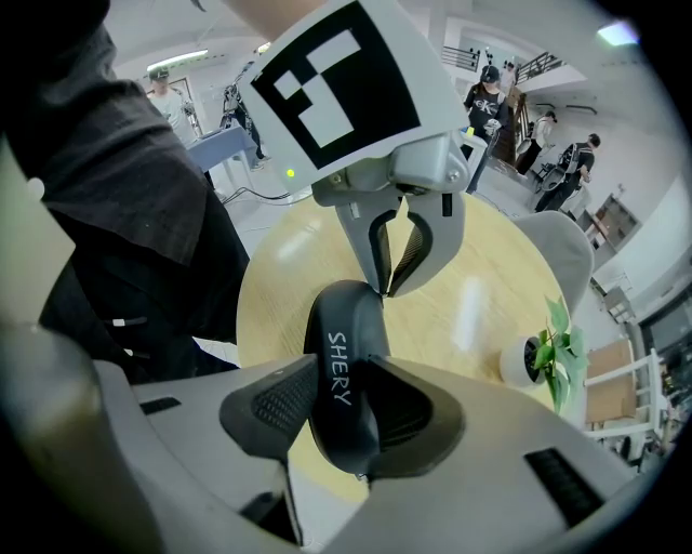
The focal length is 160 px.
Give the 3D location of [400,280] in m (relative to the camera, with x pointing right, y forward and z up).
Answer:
(0.053, 0.150, -0.005)

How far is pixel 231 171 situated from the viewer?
1.681 meters

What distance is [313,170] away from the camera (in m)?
0.089

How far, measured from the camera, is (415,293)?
7.76 inches

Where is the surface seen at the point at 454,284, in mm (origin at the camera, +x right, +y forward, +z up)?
(155, 205, -12)

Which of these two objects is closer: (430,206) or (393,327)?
(430,206)

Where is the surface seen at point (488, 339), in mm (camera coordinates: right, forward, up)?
(182, 160, -81)

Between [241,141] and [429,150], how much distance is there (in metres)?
1.940

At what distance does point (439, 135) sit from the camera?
0.063 metres

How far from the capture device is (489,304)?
186 millimetres

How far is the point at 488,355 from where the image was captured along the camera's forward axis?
5.85 inches

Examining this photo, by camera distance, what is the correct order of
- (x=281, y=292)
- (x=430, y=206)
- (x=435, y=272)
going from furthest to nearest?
(x=281, y=292) → (x=435, y=272) → (x=430, y=206)

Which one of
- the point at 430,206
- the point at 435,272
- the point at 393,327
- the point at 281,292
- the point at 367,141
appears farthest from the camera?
the point at 281,292

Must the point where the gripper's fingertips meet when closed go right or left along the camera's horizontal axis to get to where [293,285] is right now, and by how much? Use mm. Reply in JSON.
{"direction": "left", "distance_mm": 59}

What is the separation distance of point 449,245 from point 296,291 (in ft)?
0.563

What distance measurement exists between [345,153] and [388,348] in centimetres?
14.2

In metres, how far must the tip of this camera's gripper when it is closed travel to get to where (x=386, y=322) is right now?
0.089

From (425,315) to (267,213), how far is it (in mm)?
1869

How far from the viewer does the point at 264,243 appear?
0.245 m

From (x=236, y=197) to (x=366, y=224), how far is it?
240.3cm

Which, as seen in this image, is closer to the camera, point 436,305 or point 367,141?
point 367,141

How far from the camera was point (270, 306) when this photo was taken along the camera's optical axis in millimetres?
186

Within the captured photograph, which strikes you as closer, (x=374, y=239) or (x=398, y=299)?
(x=374, y=239)

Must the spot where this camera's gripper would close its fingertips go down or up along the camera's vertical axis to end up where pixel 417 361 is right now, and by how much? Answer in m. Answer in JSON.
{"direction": "down", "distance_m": 0.039}

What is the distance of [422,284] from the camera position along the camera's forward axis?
144 millimetres

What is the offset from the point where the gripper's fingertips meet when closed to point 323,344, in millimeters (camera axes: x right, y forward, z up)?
(-8, 4, 4)

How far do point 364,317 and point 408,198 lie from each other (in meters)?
0.098
